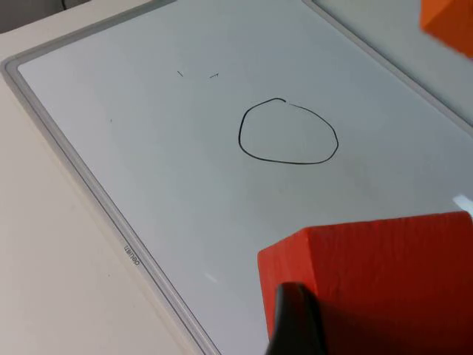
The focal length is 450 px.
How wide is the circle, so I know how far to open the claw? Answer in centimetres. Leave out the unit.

10.6

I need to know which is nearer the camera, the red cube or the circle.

red cube

